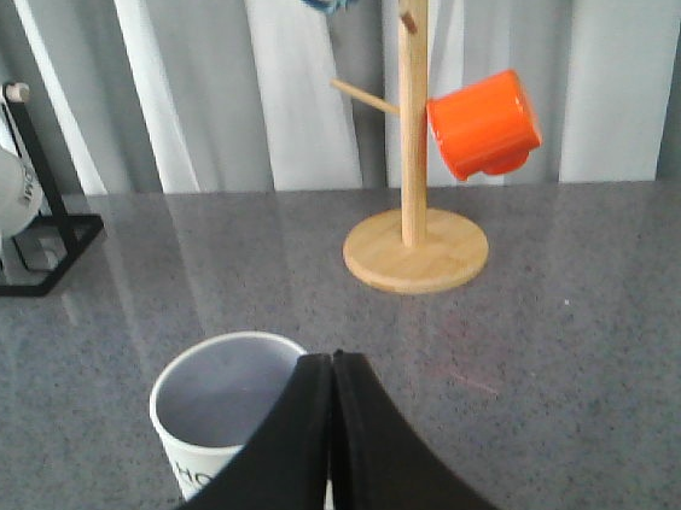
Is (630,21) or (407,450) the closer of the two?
(407,450)

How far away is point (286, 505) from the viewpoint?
0.066m

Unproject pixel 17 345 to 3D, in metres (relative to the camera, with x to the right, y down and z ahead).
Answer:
(-0.266, 0.075, 0.489)

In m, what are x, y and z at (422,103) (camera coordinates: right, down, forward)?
(0.065, -0.121, 0.474)

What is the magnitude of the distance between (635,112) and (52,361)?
0.576 meters

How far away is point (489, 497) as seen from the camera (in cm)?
34.4

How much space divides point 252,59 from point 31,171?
24.7cm

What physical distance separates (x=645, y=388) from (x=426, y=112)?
256 mm

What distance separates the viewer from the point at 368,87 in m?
0.642

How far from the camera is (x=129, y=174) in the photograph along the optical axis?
0.739 m

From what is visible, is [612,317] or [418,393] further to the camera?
[612,317]

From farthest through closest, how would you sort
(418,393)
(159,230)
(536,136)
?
(159,230)
(536,136)
(418,393)

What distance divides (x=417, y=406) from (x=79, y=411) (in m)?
0.240

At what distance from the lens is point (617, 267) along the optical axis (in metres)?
0.515

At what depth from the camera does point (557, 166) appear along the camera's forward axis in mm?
651

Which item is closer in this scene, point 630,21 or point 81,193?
point 630,21

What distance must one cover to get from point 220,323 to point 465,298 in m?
0.205

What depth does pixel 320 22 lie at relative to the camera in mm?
580

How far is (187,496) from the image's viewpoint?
29.9 cm

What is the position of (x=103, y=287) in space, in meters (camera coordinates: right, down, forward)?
(-0.221, 0.030, 0.551)

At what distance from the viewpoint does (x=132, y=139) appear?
71.2 cm

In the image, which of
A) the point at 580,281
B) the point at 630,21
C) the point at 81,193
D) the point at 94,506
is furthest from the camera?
the point at 81,193

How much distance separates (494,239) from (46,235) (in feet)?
1.511
